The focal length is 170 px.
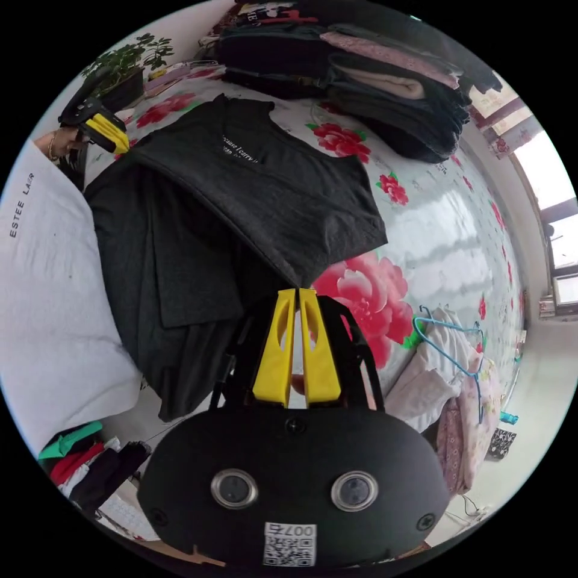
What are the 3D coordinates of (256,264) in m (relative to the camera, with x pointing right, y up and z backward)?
(-0.043, 0.039, -0.209)

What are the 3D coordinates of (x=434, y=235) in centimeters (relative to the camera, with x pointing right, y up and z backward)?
(33.0, 13.7, -28.7)

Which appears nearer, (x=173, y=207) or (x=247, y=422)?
(x=247, y=422)

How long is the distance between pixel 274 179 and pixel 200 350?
264mm

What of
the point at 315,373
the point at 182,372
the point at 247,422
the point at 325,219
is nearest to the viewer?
the point at 247,422

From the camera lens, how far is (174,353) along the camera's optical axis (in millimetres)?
180

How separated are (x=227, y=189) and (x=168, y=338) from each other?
22.5cm

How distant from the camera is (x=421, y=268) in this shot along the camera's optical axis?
0.881 ft

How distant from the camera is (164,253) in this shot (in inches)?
7.54

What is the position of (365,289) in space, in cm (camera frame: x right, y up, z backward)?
(11.4, 0.8, -24.2)

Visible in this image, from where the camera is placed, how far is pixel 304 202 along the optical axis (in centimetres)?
22.7

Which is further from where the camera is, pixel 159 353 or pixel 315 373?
pixel 159 353

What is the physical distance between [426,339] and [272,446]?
260mm

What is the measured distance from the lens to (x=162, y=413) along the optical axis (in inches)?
6.33

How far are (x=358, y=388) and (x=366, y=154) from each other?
0.44 m

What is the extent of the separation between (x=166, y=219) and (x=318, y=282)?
24.5 centimetres

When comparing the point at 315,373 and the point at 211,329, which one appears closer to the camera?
the point at 315,373

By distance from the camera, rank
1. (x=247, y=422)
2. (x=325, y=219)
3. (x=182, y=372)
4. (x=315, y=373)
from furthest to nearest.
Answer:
(x=325, y=219)
(x=182, y=372)
(x=315, y=373)
(x=247, y=422)

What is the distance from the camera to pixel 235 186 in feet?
0.71

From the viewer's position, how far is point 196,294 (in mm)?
195

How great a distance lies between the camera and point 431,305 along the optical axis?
0.27 meters

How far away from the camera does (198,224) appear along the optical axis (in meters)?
0.21

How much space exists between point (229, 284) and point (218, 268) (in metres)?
0.03
